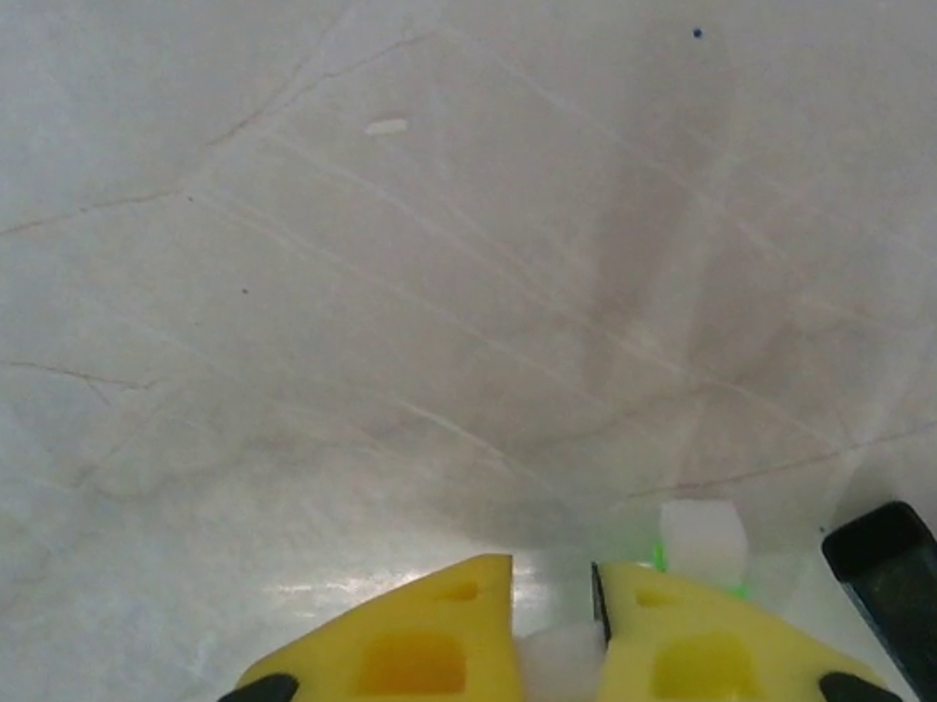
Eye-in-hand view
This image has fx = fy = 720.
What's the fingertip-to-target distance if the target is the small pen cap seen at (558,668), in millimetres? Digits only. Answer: 21
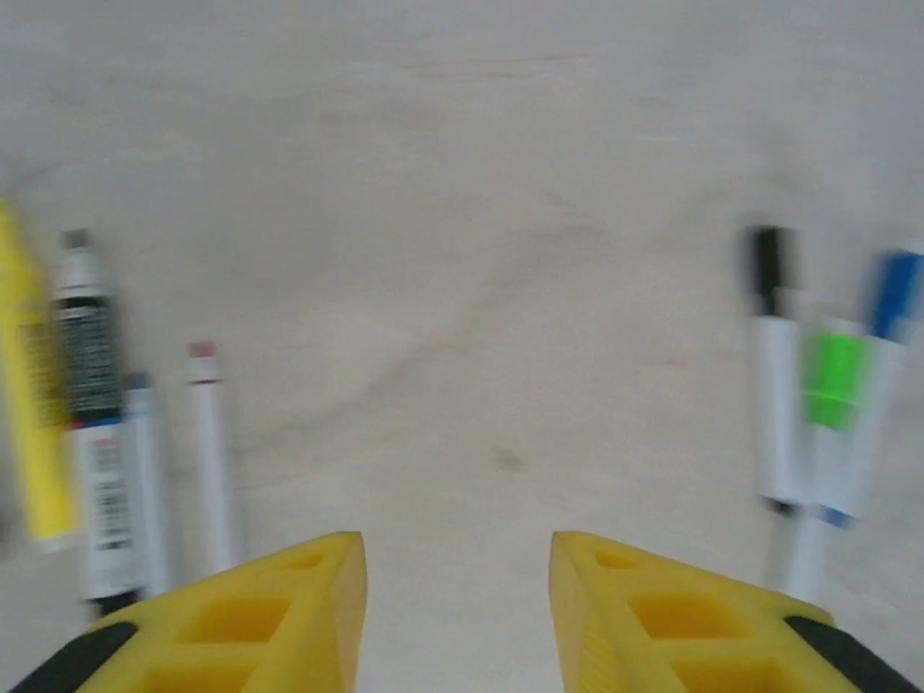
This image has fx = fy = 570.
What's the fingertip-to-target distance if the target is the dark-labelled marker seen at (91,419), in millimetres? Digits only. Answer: 153
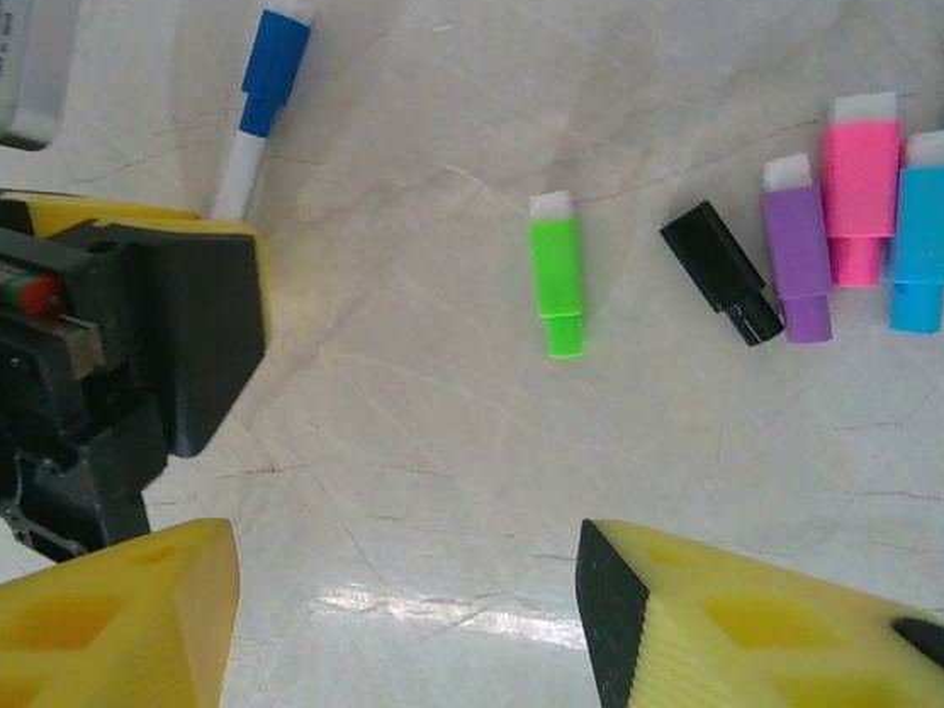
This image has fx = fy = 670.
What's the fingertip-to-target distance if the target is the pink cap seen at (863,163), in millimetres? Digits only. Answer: 126
